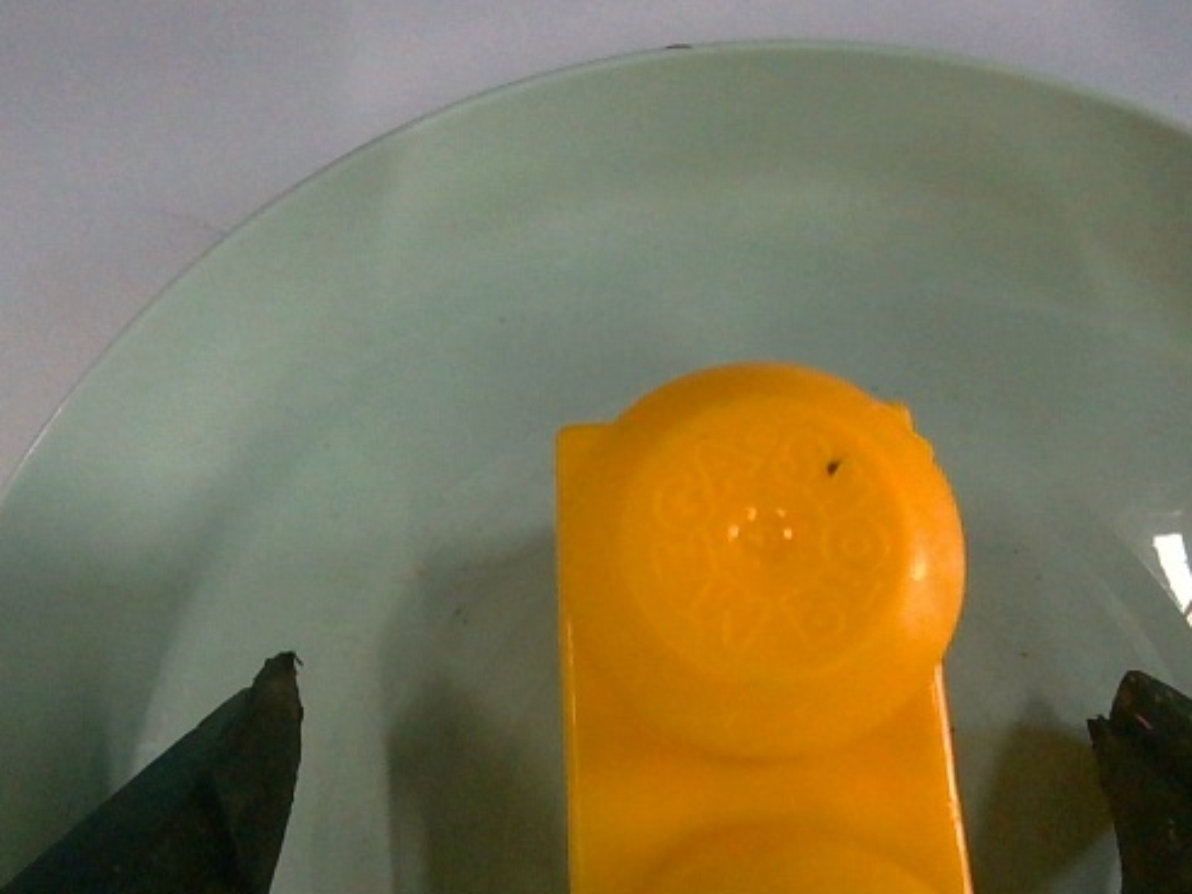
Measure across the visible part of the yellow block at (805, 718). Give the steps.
Physical size ≈ 2.9 cm
Edge pixels: (567, 728), (945, 713)
Size in the image = √((945 - 567)² + (728 - 713)²) = 378 px
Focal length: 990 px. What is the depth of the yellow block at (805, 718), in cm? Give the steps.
Distance = focal length · physical size / size in the image = 990 · 2.9 / 378 = 7.6 cm
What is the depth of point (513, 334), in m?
0.125
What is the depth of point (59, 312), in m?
0.136
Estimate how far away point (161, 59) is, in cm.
14.9
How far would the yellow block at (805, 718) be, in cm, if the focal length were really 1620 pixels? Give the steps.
Distance = focal length · physical size / size in the image = 1620 · 2.9 / 378 = 12.4 cm
